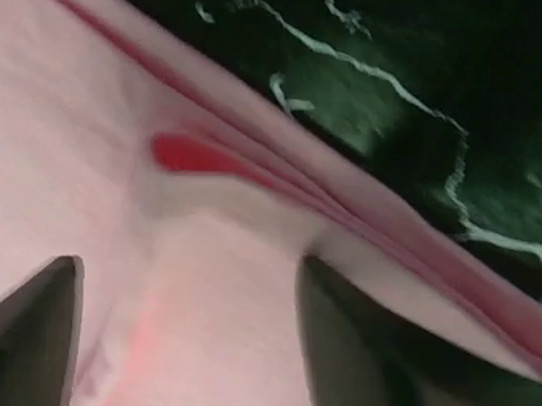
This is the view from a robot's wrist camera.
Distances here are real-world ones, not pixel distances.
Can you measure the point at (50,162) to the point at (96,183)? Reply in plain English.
Close to 0.016 m.
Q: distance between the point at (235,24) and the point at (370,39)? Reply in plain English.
Straight line: 0.027 m.
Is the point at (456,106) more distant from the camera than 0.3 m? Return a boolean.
False
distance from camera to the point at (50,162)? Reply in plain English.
The depth is 0.177 m.
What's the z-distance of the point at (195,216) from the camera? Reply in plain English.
I'd estimate 0.168 m.
